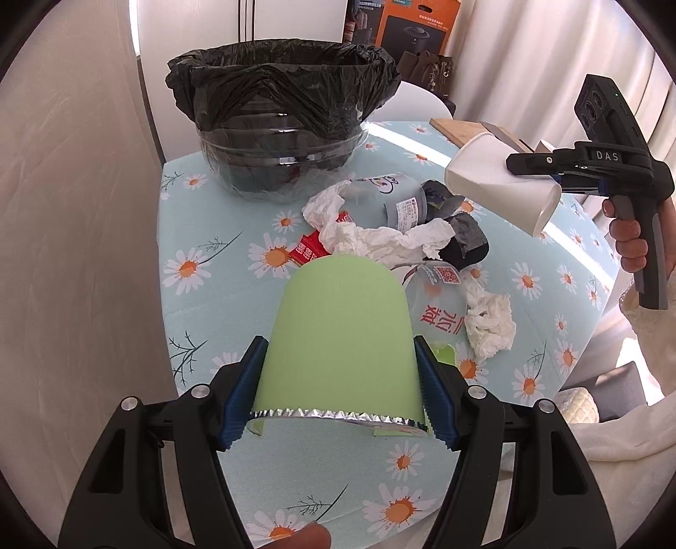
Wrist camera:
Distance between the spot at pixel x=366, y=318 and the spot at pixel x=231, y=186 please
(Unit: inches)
10.9

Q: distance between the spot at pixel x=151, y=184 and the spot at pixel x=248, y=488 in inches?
39.9

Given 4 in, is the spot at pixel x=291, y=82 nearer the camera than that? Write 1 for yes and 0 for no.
0

